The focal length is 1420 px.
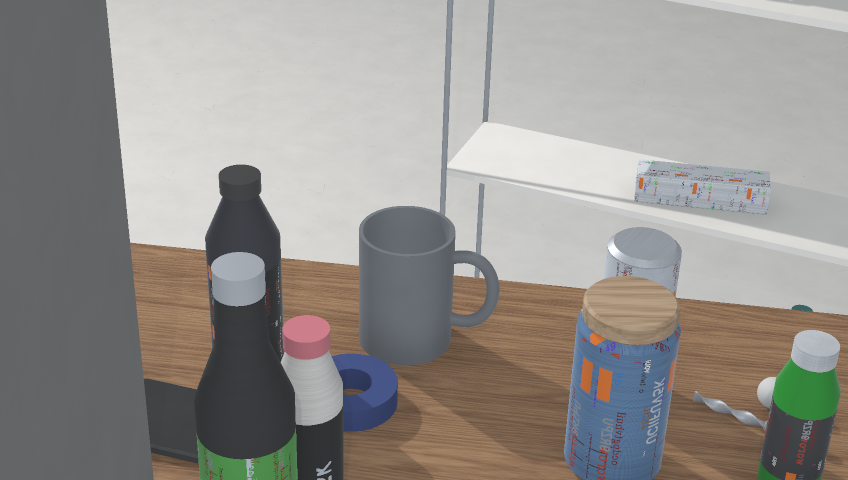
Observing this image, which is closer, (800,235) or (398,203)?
(800,235)

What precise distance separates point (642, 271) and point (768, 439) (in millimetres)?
144

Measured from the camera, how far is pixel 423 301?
1080mm

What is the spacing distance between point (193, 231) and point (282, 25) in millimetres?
893

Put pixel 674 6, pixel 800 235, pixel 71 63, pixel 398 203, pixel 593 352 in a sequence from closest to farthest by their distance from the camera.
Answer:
pixel 71 63
pixel 593 352
pixel 800 235
pixel 398 203
pixel 674 6

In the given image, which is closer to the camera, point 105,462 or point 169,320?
point 105,462

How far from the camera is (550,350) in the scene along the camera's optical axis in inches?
44.48

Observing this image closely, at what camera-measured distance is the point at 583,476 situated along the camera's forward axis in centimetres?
99.0

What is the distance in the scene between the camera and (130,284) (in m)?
0.88

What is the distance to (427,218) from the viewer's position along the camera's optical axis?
3.661 feet

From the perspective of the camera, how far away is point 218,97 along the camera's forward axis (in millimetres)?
2881

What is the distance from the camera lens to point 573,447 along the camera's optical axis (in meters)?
0.99

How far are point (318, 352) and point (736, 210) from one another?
1.13 m

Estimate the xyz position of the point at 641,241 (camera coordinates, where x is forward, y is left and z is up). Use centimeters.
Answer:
(101.8, -15.6, -0.1)

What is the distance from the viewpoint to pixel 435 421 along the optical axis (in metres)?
1.05

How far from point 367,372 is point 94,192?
1.140 feet

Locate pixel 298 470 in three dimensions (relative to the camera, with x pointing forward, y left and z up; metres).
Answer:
(0.927, 0.082, -0.151)
